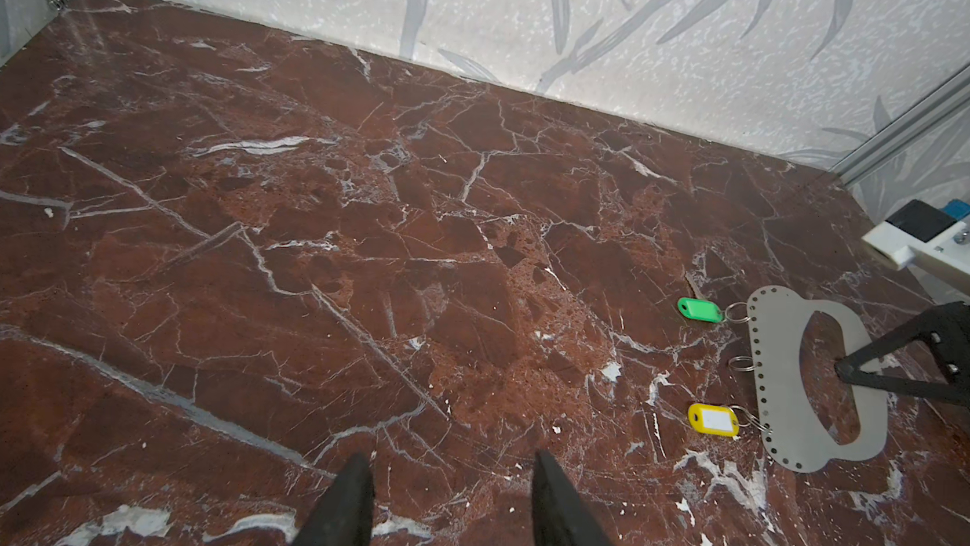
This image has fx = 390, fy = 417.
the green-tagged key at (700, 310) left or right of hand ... Right
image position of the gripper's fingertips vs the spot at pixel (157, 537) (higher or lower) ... Higher
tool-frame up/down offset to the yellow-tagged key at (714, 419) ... 18.2 cm down
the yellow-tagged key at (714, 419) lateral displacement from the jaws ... 22.9 cm right
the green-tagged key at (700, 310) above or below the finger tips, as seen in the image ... Above
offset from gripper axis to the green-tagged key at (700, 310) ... 26.2 cm right, 14.3 cm down
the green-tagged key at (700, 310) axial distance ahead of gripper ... 27.0 cm
